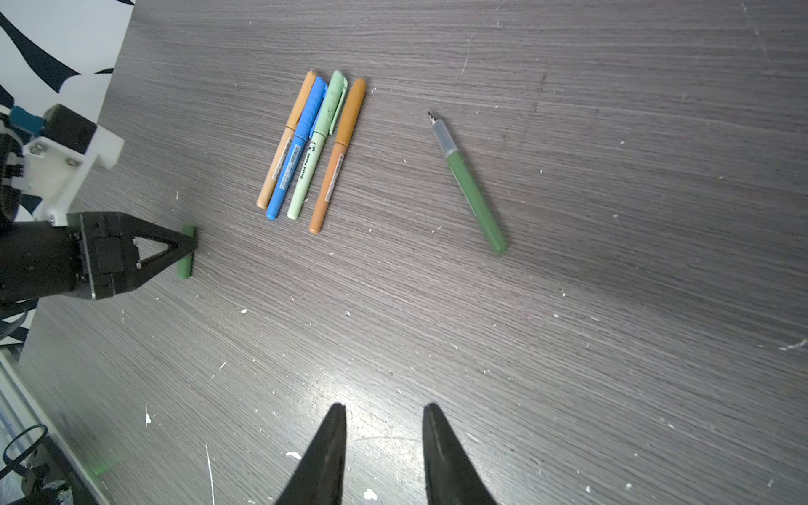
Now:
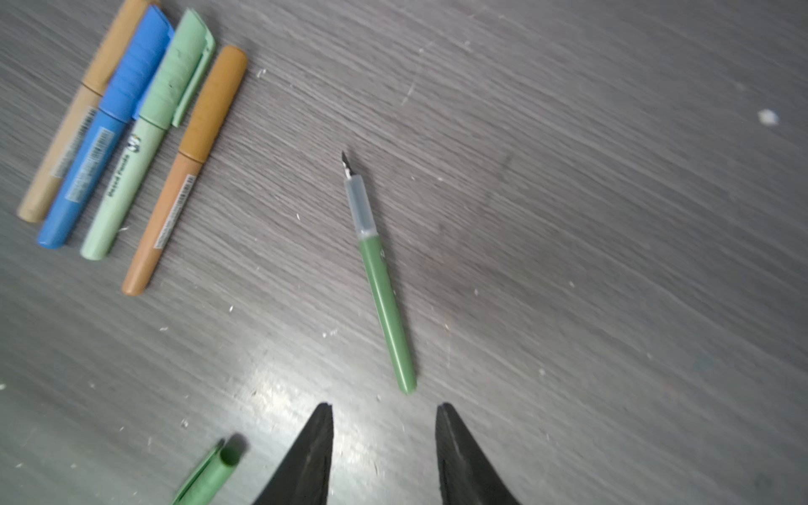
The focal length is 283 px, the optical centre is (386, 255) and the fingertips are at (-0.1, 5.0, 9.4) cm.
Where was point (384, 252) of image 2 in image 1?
[465, 162]
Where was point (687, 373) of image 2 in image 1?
[770, 180]
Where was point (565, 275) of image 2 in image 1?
[614, 137]
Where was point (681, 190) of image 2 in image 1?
[702, 44]
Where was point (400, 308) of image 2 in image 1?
[484, 198]
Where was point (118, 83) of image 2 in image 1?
[302, 119]
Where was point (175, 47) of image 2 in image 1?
[329, 90]
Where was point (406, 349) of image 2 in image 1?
[495, 224]
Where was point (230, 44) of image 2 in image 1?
[355, 82]
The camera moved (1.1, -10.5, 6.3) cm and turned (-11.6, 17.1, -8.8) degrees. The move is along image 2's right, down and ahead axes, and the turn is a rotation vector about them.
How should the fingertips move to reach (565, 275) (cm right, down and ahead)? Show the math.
Same point in image 1: (614, 137)
Lens distortion: small, but non-square pixels can throw off triangulation
Depth: about 15.0 cm
Right of the camera = (x - centre x) * depth / focal length = (565 - 386) * 15.0 / 283 = 9.5 cm
Down from the camera = (y - centre y) * depth / focal length = (275 - 255) * 15.0 / 283 = 1.1 cm
Offset = (right, down, depth) - fingertips = (9.5, 1.1, 15.0) - (-0.1, 5.0, 9.4) = (9.6, -3.9, 5.6) cm
If I closed now, would that point be between the fingertips? no
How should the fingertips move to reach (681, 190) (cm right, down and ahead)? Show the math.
Same point in image 1: (702, 44)
Lens distortion: small, but non-square pixels can throw off triangulation
Depth: about 14.6 cm
Right of the camera: about 15.3 cm
Down from the camera: about -3.2 cm
Offset = (right, down, depth) - fingertips = (15.3, -3.2, 14.6) - (-0.1, 5.0, 9.4) = (15.4, -8.2, 5.2) cm
If I closed now, would that point be between the fingertips? no
